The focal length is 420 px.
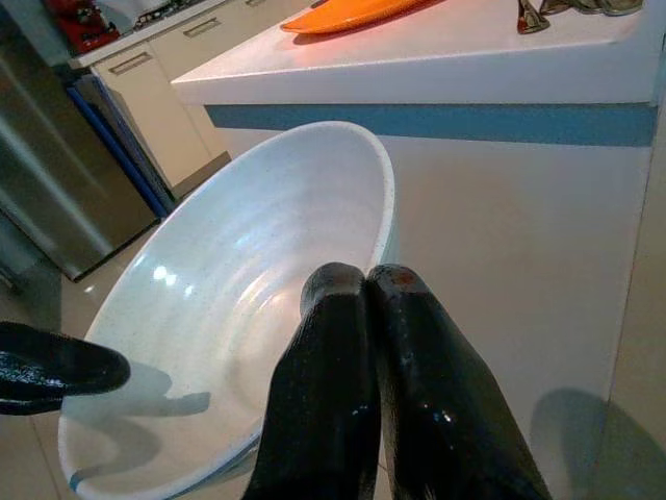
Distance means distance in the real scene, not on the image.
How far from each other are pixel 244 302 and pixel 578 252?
253 mm

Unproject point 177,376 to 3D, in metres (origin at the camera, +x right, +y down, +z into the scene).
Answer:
(-0.074, 0.061, 0.202)

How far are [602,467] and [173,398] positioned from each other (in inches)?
20.10

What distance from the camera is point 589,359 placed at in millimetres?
384

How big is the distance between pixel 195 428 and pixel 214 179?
11.9cm

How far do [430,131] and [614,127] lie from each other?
5.30 inches

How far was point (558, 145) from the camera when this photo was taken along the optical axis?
271mm

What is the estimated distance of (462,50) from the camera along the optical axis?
278mm

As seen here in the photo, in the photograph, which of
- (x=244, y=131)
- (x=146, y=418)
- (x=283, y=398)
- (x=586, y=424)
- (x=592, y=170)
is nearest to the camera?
(x=283, y=398)

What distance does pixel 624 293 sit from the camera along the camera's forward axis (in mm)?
308

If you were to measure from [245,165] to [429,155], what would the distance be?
0.198 metres

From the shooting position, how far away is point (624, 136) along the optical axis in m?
0.239

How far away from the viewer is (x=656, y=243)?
26.3cm

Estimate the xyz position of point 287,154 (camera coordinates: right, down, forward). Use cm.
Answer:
(-2.1, -4.5, 20.3)

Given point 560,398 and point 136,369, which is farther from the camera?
point 560,398

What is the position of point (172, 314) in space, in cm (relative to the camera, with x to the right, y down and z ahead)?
(-8.2, 3.4, 21.9)

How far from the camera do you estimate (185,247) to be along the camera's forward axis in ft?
0.741

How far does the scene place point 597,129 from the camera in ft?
0.808

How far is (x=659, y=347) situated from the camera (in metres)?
0.316

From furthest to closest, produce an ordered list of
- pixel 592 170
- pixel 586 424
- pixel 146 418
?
pixel 586 424, pixel 592 170, pixel 146 418

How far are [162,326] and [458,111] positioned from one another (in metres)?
0.248

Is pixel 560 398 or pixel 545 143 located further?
pixel 560 398

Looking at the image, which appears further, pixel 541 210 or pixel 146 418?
pixel 541 210
